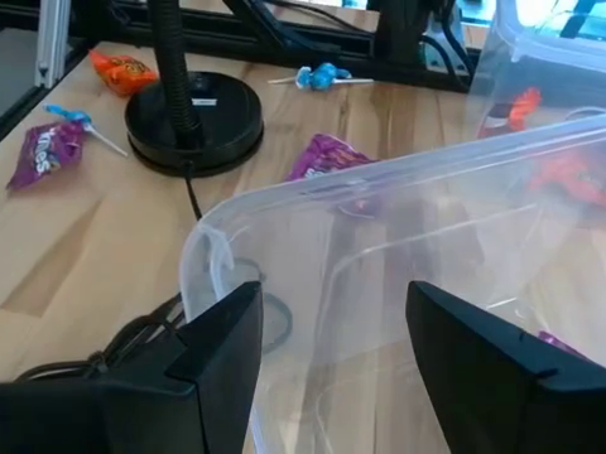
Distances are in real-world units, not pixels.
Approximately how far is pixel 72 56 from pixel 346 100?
1.025ft

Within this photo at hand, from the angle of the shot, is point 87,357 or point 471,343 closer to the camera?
point 471,343

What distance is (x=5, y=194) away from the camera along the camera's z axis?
0.333m

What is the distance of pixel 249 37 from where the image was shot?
48.8 centimetres

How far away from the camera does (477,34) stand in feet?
1.781

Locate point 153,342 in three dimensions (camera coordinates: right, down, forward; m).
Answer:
(-0.095, 0.073, 0.258)

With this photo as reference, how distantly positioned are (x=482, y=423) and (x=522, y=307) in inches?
10.42

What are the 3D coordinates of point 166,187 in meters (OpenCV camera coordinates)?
(-0.118, -0.034, 0.351)

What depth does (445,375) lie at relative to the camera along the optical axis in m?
0.084

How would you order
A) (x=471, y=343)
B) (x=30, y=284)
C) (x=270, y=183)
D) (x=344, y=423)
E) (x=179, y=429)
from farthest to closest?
(x=270, y=183), (x=30, y=284), (x=344, y=423), (x=471, y=343), (x=179, y=429)

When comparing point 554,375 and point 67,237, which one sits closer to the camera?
point 554,375

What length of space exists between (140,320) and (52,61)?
329 millimetres

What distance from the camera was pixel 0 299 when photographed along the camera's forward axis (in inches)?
10.85

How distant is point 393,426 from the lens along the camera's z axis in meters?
0.243

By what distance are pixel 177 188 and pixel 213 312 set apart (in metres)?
0.286

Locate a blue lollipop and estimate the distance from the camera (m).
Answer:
(320, 76), 0.453 m

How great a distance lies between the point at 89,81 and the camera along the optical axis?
440 mm

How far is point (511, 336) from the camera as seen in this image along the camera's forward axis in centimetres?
7.2
